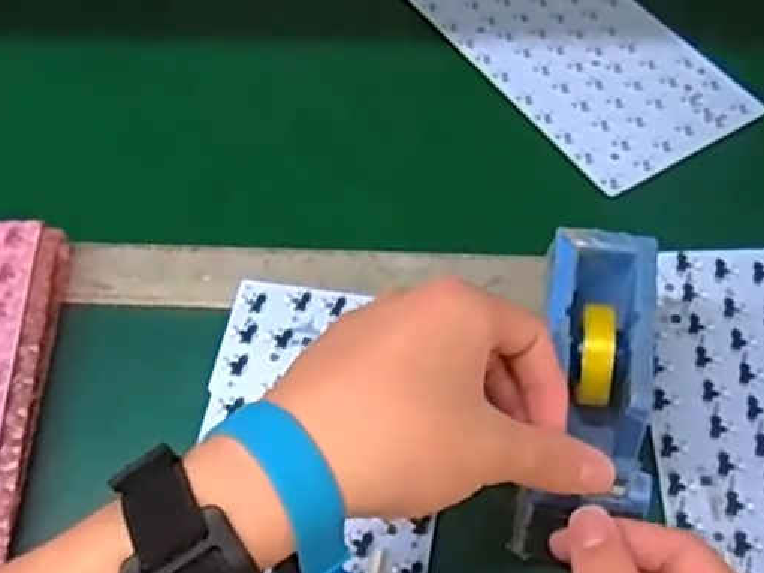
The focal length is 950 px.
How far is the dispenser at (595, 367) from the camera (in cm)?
42.4
